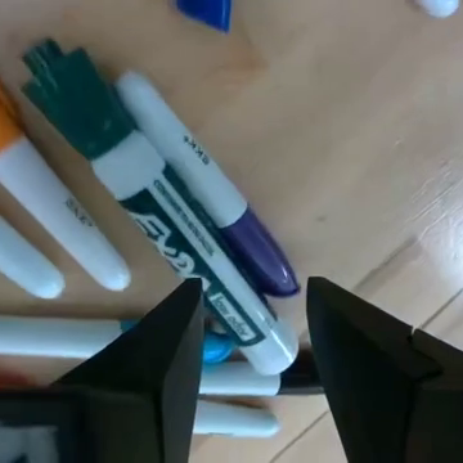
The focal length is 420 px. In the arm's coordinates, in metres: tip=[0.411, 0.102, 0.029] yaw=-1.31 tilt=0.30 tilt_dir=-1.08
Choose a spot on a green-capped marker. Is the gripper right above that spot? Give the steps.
Green-capped marker: at (162, 232)
Going straight down, the gripper lands at: (240, 271)
Offset right in the image ≈ -0.023 m
Offset up in the image ≈ 0.014 m
Image right, in the arm's axes = (cos(yaw), sin(yaw)) = (cos(-1.31), sin(-1.31)) = (0.258, -0.966)
Image up, in the arm's axes = (-sin(yaw), cos(yaw)) = (0.966, 0.258)
Move = offset right × image right + offset up × image up = -0.023 × (0.258, -0.966) + 0.014 × (0.966, 0.258) = (0.008, 0.026) m
Target = tip + move = (0.411, 0.102) + (0.008, 0.026) = (0.419, 0.128) m
Distance to move = √(0.008² + 0.026²) = 0.027 m
Lined up (within 0.02 m)? 0.027 ≥ 0.02, so no
